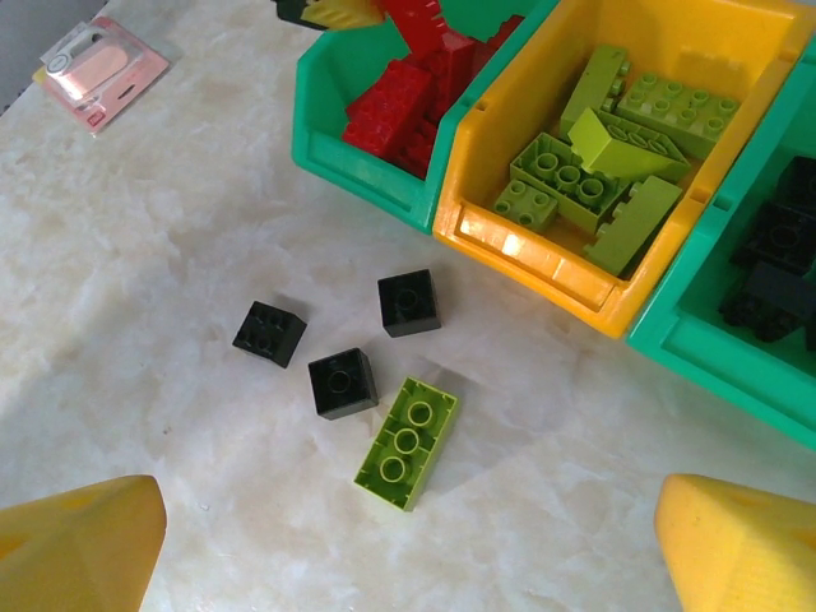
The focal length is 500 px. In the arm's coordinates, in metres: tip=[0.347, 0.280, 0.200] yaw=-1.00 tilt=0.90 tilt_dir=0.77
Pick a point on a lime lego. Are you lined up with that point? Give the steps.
Lime lego: at (408, 441)
Going straight down, the gripper lands at: (493, 524)
Error right in the picture ~ -0.041 m
Error up in the picture ~ 0.041 m
Picture right, in the arm's axes = (cos(yaw), sin(yaw)) = (cos(-1.00), sin(-1.00)) = (0.540, -0.841)
Picture up, in the arm's axes = (-sin(yaw), cos(yaw)) = (0.841, 0.540)
Move = error right * picture right + error up * picture up = -0.041 * (0.540, -0.841) + 0.041 * (0.841, 0.540) = (0.012, 0.057) m
Target = tip + move = (0.347, 0.280) + (0.012, 0.057) = (0.359, 0.337) m
Length of the move = sqrt(0.012**2 + 0.057**2) = 0.058 m
Lined up (within 0.02 m)? 0.058 >= 0.02, so no
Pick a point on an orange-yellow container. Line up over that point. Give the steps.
Orange-yellow container: at (536, 262)
Going straight down, the gripper lands at: (493, 524)
Error right in the picture ~ 0.035 m
Error up in the picture ~ 0.126 m
Picture right, in the arm's axes = (cos(yaw), sin(yaw)) = (cos(-1.00), sin(-1.00)) = (0.540, -0.841)
Picture up, in the arm's axes = (-sin(yaw), cos(yaw)) = (0.841, 0.540)
Move = error right * picture right + error up * picture up = 0.035 * (0.540, -0.841) + 0.126 * (0.841, 0.540) = (0.125, 0.039) m
Target = tip + move = (0.347, 0.280) + (0.125, 0.039) = (0.472, 0.319) m
Length of the move = sqrt(0.125**2 + 0.039**2) = 0.131 m
Lined up already (within 0.02 m)? 0.131 >= 0.02, so no
